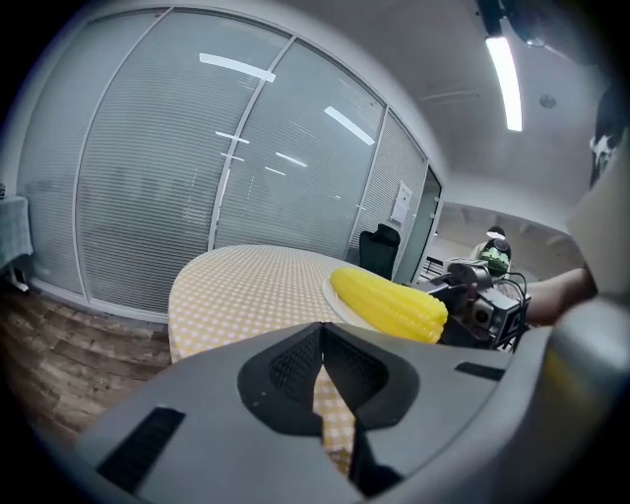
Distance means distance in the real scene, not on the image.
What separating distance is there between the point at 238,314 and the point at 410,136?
7.069ft

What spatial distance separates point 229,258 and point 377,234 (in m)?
1.08

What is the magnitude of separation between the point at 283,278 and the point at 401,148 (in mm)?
1739

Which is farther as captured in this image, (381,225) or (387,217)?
(387,217)

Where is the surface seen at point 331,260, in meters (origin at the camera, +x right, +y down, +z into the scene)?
(0.098, 0.053, 0.925)

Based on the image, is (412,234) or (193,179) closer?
(193,179)

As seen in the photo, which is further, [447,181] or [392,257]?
[447,181]

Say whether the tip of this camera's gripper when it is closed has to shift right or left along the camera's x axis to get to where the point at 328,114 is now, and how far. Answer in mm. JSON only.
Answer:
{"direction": "right", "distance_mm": 83}

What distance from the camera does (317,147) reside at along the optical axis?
0.90m

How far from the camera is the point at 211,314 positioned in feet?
0.74

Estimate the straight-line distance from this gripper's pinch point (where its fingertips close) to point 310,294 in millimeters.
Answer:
326

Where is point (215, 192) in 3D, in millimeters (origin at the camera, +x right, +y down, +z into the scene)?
(-567, -337, 714)

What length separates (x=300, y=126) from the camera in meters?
0.80

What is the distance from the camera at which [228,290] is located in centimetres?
31.7

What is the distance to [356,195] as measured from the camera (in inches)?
46.31

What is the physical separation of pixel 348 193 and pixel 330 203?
196 millimetres

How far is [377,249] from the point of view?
123.1 cm

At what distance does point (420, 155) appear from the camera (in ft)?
4.75

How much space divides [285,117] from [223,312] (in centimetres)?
108.7

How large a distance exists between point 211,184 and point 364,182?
44.71 inches

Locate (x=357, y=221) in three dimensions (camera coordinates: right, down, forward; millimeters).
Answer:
(370, -264, 1261)

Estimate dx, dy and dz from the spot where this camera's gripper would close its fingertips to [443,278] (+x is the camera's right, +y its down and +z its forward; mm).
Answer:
(174, -16, 62)

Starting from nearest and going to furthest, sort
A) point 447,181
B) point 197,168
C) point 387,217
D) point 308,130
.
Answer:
point 197,168
point 308,130
point 387,217
point 447,181

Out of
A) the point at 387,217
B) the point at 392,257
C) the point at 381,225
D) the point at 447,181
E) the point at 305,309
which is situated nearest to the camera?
the point at 305,309

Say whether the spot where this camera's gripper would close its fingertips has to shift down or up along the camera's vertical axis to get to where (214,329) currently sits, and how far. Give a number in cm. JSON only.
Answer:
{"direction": "down", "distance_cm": 7.4}

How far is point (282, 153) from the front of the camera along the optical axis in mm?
816

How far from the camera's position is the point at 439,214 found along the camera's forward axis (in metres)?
2.15
